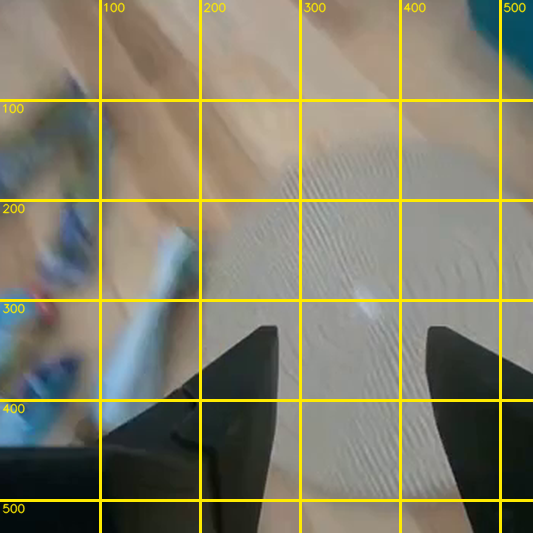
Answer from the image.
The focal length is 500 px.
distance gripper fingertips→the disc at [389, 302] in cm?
15.8 centimetres
